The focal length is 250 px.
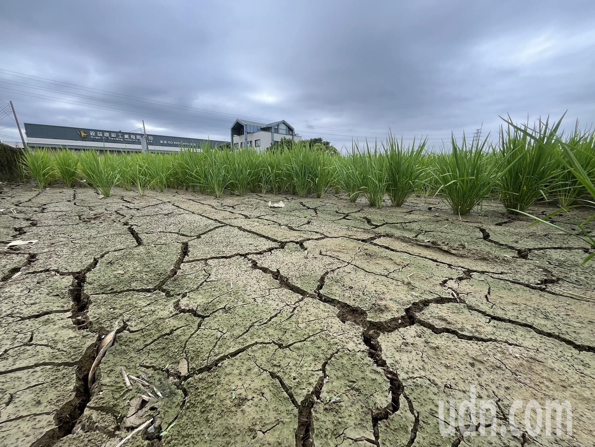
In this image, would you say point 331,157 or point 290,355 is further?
point 331,157

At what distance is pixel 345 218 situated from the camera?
7.43 feet

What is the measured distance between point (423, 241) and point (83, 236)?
232 cm

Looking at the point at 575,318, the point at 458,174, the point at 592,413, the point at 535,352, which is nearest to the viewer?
the point at 592,413

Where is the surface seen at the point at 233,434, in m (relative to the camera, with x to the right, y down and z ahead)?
(-0.14, 0.47, 0.55)

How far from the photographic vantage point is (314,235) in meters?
1.80

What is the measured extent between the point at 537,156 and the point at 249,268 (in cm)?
225

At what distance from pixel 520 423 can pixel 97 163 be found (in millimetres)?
4470

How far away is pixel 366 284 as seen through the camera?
1.13 m

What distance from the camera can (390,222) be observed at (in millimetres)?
2092

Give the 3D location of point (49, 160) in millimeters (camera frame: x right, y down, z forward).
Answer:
(-4171, -1061, 4184)

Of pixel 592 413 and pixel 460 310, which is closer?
pixel 592 413

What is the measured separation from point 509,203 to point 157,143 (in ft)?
74.1

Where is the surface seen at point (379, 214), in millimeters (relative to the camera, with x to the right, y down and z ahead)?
(776, -82, 2346)

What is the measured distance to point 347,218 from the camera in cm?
226

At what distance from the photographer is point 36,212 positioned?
2.46 m

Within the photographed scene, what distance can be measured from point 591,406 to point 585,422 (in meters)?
0.06

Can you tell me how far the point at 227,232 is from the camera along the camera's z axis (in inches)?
73.1

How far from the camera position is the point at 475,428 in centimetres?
56

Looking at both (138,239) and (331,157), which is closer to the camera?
(138,239)

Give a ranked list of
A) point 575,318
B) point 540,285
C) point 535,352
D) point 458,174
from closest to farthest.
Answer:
point 535,352 → point 575,318 → point 540,285 → point 458,174

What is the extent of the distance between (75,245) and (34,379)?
1.16 metres

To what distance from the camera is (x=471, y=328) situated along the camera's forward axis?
0.85 m
